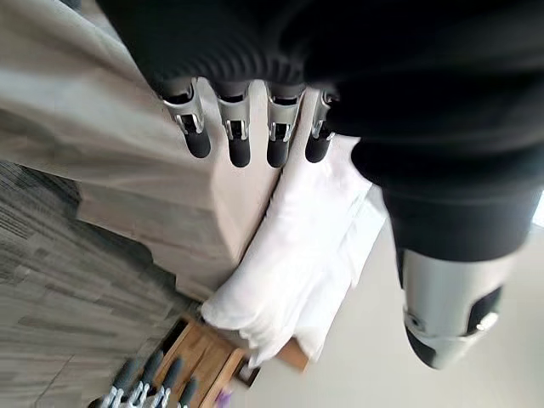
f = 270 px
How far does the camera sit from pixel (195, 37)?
0.061m
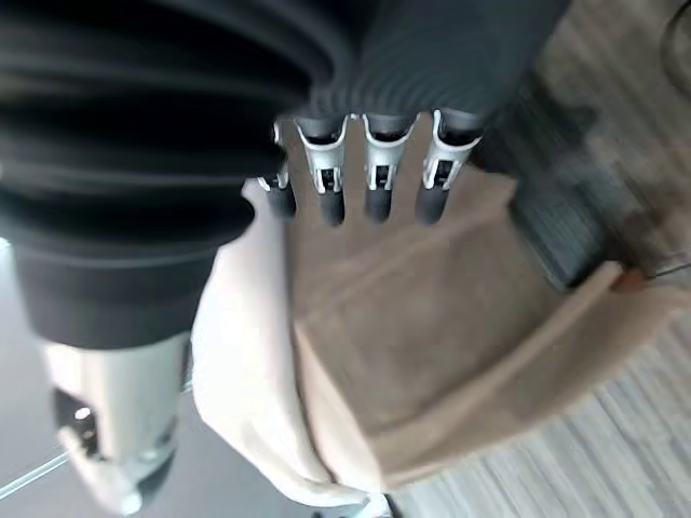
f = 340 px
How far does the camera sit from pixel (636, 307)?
0.463m
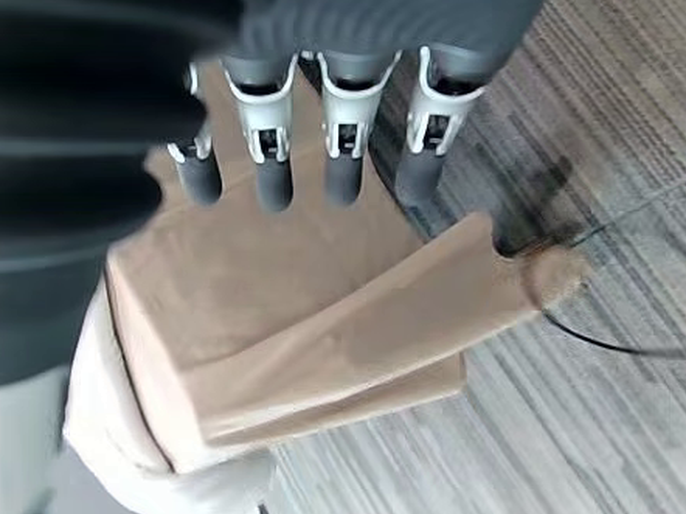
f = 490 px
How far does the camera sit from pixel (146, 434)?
0.528m
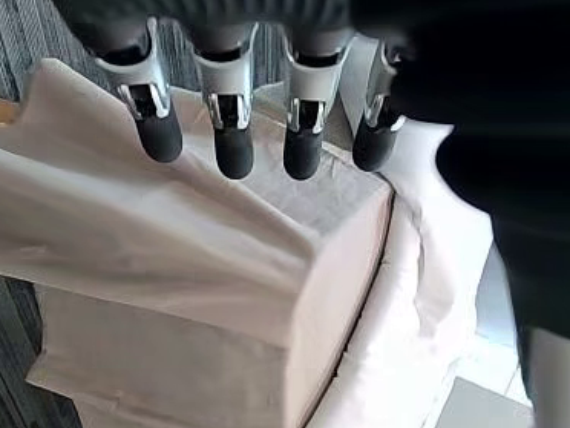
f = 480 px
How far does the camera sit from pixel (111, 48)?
0.116m
